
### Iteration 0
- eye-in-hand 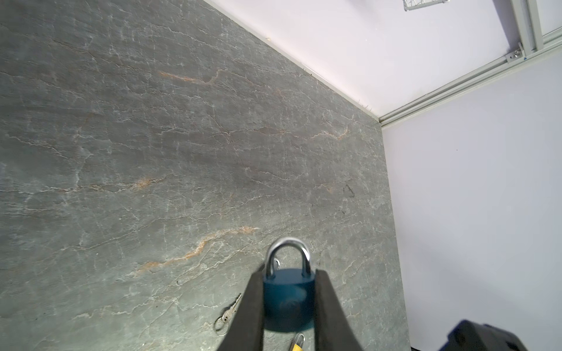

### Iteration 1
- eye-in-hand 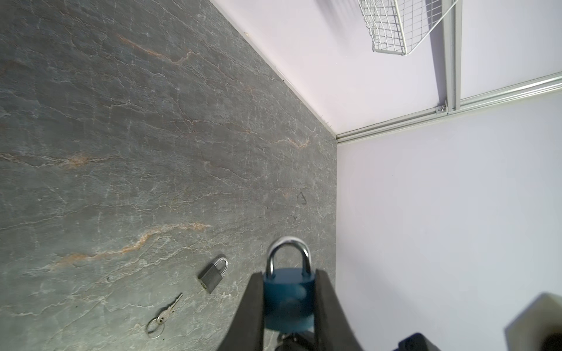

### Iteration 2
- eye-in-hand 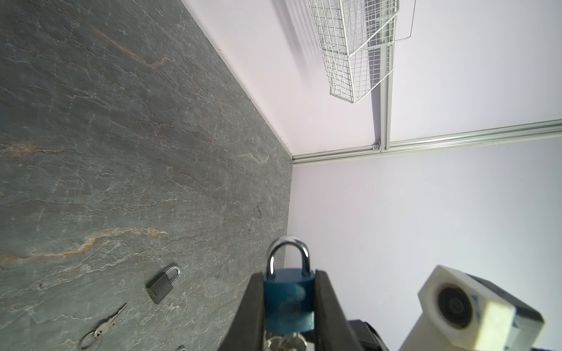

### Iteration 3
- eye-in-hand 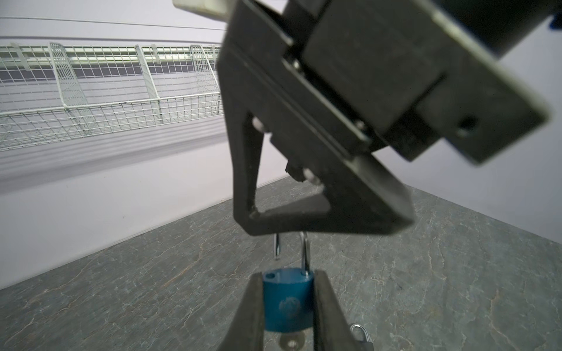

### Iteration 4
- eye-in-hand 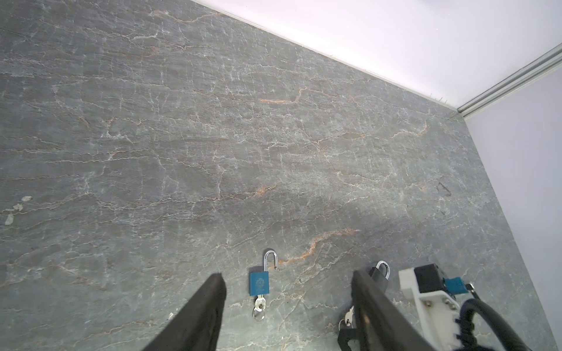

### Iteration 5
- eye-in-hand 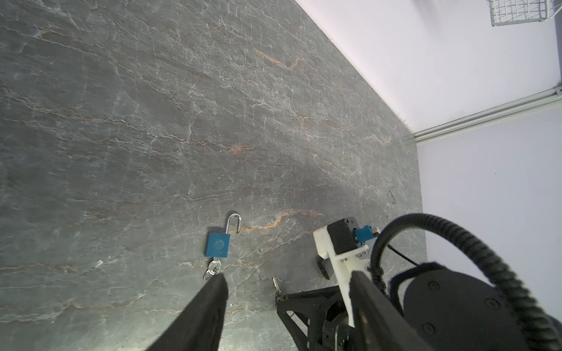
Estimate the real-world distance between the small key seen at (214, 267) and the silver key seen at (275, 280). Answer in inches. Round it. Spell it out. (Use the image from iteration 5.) four inches
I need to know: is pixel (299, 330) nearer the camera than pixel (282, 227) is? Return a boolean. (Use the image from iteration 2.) true
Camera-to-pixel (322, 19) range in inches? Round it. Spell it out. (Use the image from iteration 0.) eighteen inches
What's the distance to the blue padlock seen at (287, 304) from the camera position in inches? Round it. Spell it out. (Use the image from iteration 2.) three inches
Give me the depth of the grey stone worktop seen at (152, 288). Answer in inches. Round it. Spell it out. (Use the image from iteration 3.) fifteen inches
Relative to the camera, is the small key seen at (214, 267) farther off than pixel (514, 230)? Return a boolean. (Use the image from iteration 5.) false
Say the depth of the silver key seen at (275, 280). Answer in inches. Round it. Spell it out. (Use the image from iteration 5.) eleven inches
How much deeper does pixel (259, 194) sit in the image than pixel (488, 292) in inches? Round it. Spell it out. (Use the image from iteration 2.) twenty inches
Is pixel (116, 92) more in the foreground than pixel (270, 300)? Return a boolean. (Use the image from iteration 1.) false
